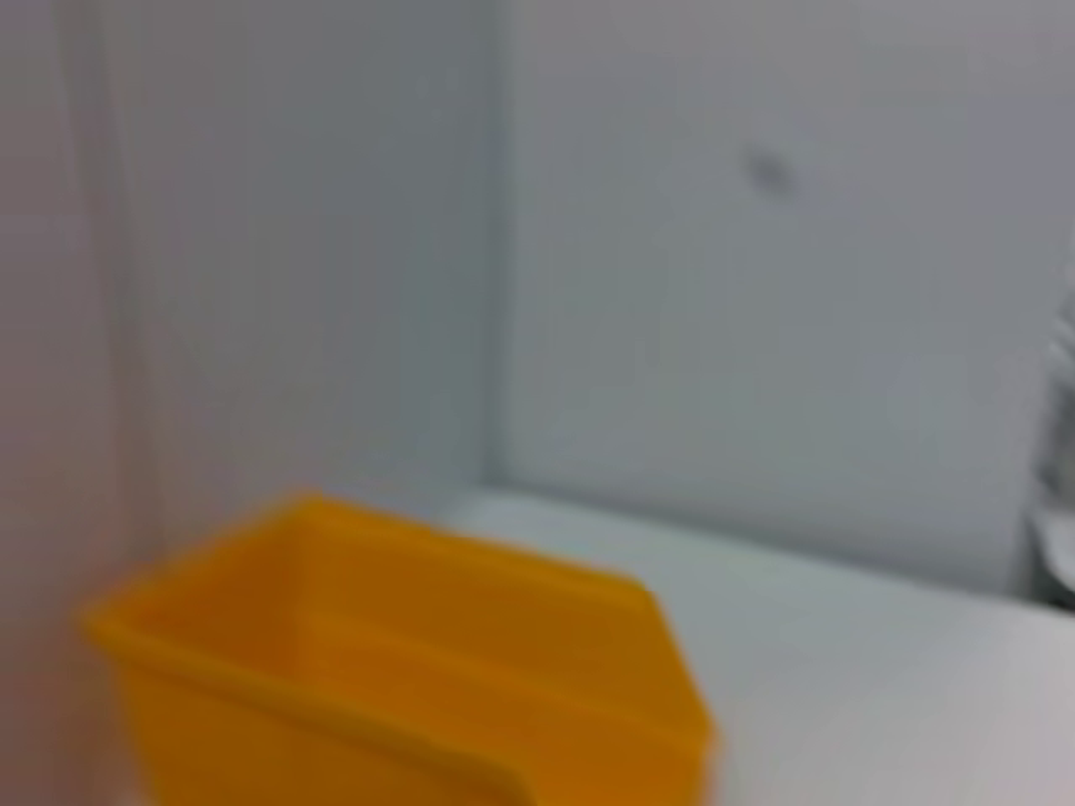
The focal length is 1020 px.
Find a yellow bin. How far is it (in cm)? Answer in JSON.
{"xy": [341, 655], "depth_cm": 51.7}
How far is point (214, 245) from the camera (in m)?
0.473
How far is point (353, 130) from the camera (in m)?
0.583
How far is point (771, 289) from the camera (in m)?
0.764
